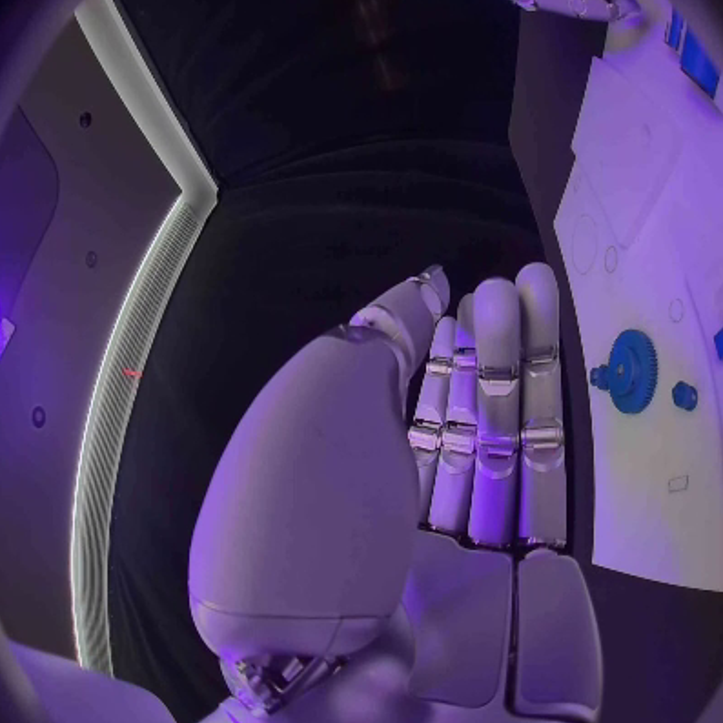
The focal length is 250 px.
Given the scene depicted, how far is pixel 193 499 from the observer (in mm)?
831

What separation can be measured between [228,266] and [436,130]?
3.866 ft

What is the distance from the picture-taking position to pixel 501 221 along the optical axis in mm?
726

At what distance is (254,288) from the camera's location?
1.054m

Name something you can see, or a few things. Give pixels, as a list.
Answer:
- gear (632, 370)

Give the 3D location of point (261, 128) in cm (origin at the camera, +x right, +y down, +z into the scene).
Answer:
(-66.4, -121.2, 128.2)

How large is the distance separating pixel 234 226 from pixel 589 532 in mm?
1792

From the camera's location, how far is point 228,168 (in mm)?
1590

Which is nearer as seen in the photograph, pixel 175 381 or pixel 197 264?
pixel 175 381

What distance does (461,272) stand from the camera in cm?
72.0

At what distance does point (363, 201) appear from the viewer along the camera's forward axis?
984mm

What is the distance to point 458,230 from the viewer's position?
2.537 feet

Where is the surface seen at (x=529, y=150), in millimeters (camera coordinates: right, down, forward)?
(343, -368, 377)

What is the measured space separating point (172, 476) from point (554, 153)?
5.022 ft

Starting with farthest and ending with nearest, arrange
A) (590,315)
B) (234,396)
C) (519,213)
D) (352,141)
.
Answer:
(352,141)
(234,396)
(519,213)
(590,315)

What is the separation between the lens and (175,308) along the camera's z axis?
134.1 centimetres

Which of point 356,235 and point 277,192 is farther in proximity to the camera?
point 277,192

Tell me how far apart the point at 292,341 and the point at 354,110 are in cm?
100.3
